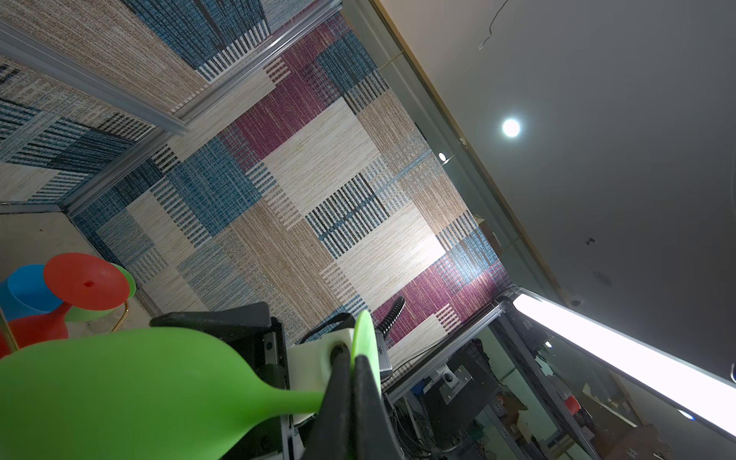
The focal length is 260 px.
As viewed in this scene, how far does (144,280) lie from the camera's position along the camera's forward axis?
0.780 metres

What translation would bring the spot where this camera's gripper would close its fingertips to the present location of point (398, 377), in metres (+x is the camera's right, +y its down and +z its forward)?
(0.151, 0.431, 0.765)

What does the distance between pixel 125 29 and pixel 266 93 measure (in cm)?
34.0

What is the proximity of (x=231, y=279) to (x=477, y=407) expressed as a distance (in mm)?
773

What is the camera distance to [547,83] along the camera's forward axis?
1570 millimetres

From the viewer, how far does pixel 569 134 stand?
5.413 feet

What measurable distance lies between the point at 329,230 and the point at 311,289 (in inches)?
7.29

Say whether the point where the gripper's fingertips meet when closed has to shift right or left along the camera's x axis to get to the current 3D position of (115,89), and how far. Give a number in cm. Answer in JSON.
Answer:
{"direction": "left", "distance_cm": 44.5}

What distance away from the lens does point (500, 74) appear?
5.939 ft

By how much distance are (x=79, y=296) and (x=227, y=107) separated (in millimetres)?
634

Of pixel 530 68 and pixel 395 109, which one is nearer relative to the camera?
pixel 395 109

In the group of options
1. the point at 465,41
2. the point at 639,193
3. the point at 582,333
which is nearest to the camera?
the point at 582,333

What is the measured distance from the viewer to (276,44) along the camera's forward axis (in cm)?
73.0

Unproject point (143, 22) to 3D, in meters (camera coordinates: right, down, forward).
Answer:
(-0.380, -0.340, 0.465)

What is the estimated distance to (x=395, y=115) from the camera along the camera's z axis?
78.0 cm

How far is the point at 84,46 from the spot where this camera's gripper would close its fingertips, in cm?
66.4

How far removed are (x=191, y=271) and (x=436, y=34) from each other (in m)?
2.343

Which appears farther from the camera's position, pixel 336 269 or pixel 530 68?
pixel 530 68

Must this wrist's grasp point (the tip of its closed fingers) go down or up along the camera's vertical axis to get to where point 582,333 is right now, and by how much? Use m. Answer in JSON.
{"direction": "down", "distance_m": 0.192}

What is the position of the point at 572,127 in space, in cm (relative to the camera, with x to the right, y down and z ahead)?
(136.7, -55.6, 160.2)

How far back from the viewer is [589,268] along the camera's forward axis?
218.0cm

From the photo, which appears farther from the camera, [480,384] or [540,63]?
[540,63]

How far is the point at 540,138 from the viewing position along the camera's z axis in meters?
1.839

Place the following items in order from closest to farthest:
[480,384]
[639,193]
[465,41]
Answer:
1. [480,384]
2. [639,193]
3. [465,41]

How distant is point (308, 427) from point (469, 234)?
2.353 ft

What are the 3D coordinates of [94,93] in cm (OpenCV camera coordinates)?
(-45.4, -21.2, 45.2)

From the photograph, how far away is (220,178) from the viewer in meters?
0.769
